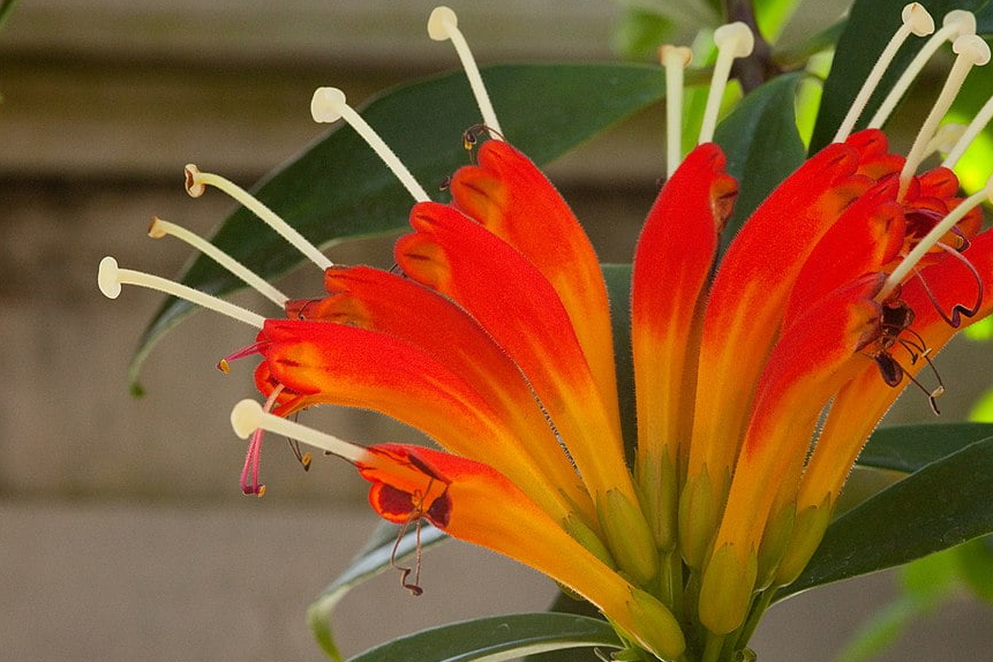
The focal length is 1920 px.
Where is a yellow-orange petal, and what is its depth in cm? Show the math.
Pixel: (510, 533)
Endpoints: (371, 448), (683, 637)
Apparent size = sqrt((683 - 371)^2 + (637 - 448)^2) = 365 px
Physical size ≈ 5.6 cm
Distance from the camera = focal length * physical size / apparent size = 1920 * 5.6 / 365 = 29.5 cm
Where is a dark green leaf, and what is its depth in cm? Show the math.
Pixel: (423, 144)
Endpoints: (140, 343), (654, 68)
Apparent size = sqrt((654 - 140)^2 + (343 - 68)^2) = 583 px
Physical size ≈ 11.9 cm
Distance from the camera = focal length * physical size / apparent size = 1920 * 11.9 / 583 = 39.2 cm
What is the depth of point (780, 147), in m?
0.369
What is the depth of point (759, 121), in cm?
37.3
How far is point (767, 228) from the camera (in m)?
0.298
